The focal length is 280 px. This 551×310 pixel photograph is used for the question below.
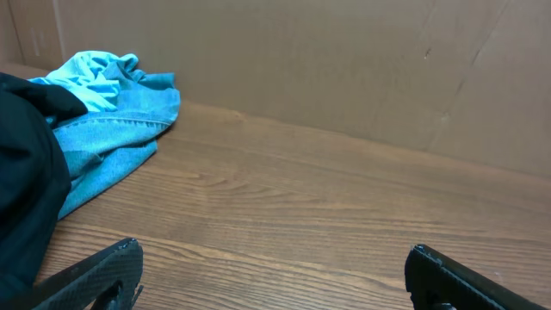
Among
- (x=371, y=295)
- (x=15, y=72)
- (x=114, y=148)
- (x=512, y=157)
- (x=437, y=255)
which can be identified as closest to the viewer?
(x=437, y=255)

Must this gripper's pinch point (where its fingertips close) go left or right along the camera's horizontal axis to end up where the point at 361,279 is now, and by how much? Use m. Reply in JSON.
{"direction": "right", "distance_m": 0.092}

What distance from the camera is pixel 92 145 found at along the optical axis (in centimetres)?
33.3

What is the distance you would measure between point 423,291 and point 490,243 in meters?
0.425

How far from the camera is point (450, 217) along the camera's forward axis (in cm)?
43.9

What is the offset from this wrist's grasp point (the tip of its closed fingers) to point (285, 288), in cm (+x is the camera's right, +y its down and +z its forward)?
(1.0, 9.6, 17.8)

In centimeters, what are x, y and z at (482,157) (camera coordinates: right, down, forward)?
(48.9, 0.3, 65.8)

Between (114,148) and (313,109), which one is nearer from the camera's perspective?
(114,148)

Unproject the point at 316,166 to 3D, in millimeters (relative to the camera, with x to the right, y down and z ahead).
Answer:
(69, 19, 486)

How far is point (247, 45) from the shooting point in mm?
551

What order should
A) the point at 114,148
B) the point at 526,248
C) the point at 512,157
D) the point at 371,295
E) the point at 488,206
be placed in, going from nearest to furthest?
the point at 371,295
the point at 114,148
the point at 526,248
the point at 488,206
the point at 512,157

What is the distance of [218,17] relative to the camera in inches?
20.81

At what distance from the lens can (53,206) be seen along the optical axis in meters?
0.245

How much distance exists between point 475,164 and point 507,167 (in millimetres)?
96

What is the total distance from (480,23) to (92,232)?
2.309 ft

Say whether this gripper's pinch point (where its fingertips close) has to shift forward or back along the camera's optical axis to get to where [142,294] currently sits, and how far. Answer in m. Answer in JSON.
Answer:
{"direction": "forward", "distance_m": 0.143}

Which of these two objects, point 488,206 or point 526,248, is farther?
point 488,206

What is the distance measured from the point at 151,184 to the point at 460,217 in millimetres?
467

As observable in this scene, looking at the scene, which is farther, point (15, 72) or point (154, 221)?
point (15, 72)

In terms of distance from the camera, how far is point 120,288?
0.272ft

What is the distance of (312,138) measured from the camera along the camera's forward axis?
1.902 feet

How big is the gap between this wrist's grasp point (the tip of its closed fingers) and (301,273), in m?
0.217

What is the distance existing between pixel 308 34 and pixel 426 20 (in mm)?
223

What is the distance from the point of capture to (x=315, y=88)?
589 mm

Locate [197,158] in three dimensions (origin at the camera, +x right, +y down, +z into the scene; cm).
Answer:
(-12.0, 0.5, 42.7)

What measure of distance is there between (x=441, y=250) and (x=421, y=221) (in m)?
0.053

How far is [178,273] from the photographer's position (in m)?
0.262
